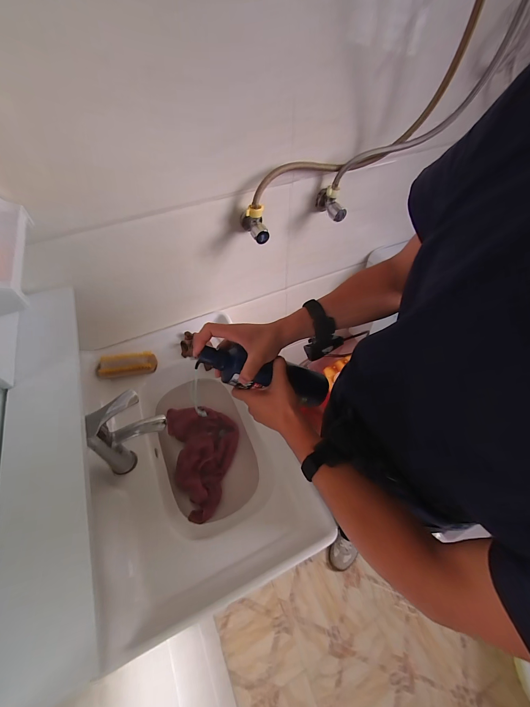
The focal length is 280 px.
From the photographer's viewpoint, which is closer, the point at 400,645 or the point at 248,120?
the point at 248,120

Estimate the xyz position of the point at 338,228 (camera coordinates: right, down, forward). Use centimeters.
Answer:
(20.8, -35.1, 79.6)

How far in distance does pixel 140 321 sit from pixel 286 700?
54.30 inches

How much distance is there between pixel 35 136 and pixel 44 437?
452 millimetres

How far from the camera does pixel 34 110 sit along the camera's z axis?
400 millimetres

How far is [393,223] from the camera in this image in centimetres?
88.6

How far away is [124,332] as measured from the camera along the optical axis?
0.740 meters

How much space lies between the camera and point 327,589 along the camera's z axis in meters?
1.164

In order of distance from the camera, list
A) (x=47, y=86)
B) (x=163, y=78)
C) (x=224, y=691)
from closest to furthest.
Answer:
1. (x=47, y=86)
2. (x=163, y=78)
3. (x=224, y=691)

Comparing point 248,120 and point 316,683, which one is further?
point 316,683

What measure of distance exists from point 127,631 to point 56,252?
0.644m

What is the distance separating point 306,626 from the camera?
1.103 metres

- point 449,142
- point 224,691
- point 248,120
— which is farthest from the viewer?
point 224,691

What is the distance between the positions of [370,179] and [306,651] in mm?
1595

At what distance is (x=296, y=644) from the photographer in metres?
1.064

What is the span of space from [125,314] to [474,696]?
170.4 centimetres

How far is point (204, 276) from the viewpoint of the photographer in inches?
28.29

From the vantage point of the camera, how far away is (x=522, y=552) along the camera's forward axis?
21.4cm

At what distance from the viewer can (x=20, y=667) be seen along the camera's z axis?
10.85 inches

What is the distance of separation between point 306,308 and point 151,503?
0.493 m

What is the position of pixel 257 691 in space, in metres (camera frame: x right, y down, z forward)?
(-0.028, 1.190, 0.994)

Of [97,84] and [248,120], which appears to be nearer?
[97,84]

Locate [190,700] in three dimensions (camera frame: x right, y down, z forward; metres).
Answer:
(-0.235, 1.095, 0.892)
